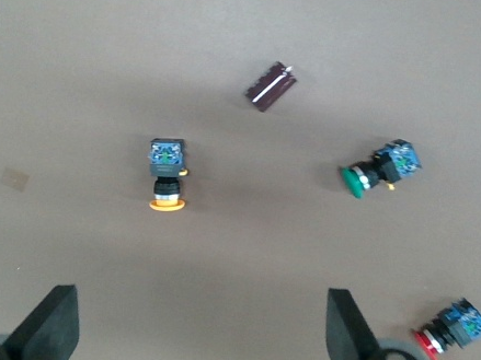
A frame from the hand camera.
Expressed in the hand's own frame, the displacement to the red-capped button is twenty-seven centimetres to the right, nineteen centimetres down and thirty centimetres forward.
